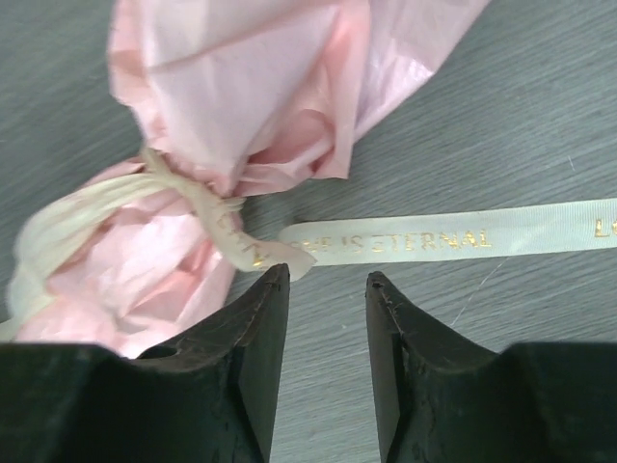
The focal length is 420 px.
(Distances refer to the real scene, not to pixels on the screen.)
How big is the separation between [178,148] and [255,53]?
0.147 feet

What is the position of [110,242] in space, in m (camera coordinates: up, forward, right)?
(-0.005, 0.188, -0.087)

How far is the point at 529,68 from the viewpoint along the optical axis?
179 millimetres

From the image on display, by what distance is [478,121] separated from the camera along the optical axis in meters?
0.190

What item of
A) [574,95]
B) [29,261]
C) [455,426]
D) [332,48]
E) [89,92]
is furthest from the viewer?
[89,92]

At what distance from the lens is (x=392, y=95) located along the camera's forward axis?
0.176m

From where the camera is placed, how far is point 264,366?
98 millimetres

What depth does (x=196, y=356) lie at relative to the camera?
0.244ft

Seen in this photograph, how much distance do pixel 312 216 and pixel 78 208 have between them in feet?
0.356

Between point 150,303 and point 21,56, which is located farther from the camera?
point 21,56

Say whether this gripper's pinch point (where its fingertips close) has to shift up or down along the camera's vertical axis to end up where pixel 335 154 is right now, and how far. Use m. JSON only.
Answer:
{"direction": "up", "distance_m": 0.049}

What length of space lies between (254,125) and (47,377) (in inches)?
5.07

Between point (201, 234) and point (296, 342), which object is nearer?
point (201, 234)

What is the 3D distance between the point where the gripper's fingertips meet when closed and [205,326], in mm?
62

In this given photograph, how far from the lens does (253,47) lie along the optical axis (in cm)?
14.2

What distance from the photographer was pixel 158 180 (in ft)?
0.576

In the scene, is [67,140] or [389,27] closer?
[389,27]

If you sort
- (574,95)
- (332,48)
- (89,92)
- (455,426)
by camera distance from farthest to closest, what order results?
(89,92) > (574,95) > (332,48) > (455,426)

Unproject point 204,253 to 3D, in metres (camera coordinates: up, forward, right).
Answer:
(-0.010, 0.188, -0.046)

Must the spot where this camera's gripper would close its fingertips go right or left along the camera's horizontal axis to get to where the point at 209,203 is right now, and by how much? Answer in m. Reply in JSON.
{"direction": "left", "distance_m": 0.045}

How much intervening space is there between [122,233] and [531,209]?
0.621ft

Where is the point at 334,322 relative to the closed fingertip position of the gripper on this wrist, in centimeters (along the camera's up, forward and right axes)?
(-3.5, 8.9, 0.9)

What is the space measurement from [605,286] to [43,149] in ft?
1.033

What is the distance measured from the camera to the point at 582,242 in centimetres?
19.4

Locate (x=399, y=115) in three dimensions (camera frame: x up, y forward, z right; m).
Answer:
(0.056, 0.198, 0.044)

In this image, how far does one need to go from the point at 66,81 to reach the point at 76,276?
0.363ft

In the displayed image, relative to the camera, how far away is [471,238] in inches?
8.11
